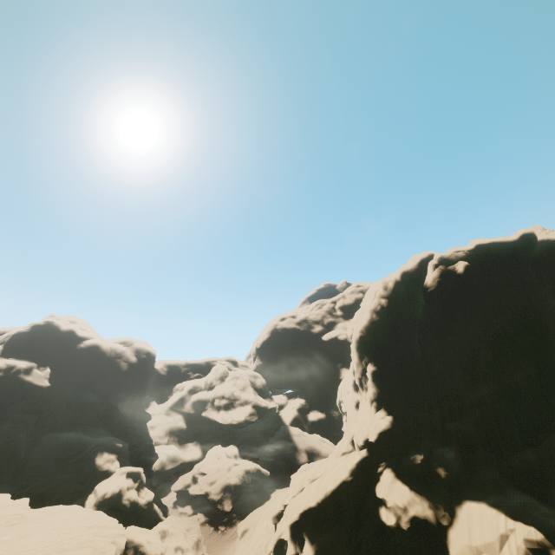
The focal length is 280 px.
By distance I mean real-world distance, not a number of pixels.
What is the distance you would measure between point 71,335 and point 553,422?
8916 centimetres

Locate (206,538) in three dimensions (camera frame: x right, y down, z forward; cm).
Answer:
(-1190, 4402, 4672)

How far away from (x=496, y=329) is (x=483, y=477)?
1408 cm

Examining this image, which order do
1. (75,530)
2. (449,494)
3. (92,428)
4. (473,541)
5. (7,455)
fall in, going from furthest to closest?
(92,428) > (7,455) > (75,530) > (449,494) > (473,541)

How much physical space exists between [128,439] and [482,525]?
6563cm

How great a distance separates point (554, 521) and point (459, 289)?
62.3 ft

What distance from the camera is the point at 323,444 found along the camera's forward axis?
77.4 metres

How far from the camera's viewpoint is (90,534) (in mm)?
31406

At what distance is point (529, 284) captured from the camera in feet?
101

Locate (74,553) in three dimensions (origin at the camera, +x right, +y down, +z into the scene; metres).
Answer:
(-20.81, 28.26, 28.39)

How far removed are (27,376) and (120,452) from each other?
881 inches

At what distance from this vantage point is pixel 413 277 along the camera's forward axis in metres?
33.6

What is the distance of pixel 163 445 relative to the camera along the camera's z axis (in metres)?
75.2

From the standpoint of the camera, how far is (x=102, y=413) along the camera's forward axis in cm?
6162

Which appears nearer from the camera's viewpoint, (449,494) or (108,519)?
(449,494)

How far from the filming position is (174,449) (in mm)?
75438

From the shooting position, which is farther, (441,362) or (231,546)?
(231,546)

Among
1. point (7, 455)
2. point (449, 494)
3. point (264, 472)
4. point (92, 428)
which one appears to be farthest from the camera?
point (264, 472)

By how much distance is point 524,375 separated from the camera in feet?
95.8

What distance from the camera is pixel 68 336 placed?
6875 centimetres

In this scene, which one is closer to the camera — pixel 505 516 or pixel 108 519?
pixel 505 516

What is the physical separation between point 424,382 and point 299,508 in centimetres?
1885

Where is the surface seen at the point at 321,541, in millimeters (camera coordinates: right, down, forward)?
(4066, 24518, 25766)
